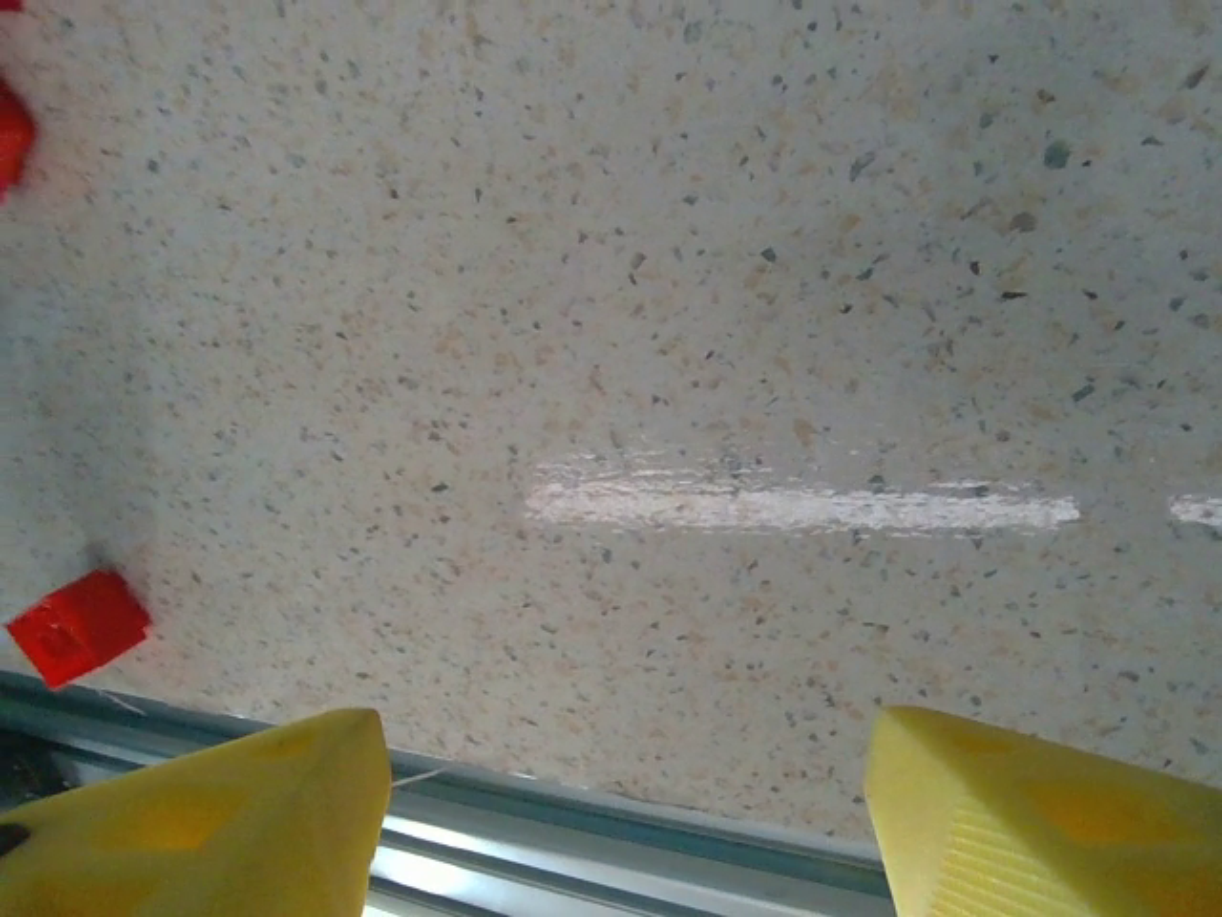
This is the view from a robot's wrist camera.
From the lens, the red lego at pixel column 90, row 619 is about 26.8 centimeters away.
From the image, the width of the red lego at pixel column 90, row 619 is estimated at 3.1 centimeters.
